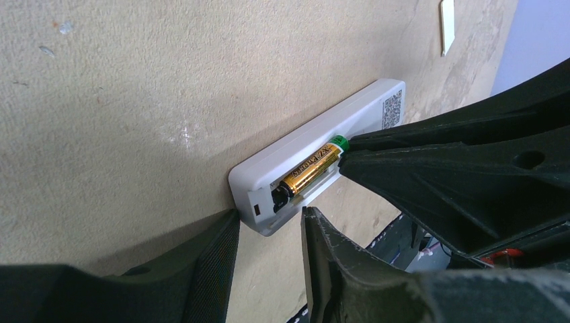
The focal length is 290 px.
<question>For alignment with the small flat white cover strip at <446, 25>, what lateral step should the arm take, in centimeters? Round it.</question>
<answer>16 centimeters right.</answer>
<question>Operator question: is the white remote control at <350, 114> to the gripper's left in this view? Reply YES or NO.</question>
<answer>NO</answer>
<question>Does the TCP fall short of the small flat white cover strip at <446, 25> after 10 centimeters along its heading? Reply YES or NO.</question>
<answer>YES</answer>
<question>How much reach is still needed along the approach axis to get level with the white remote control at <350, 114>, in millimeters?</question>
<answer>Around 54 millimeters forward.</answer>
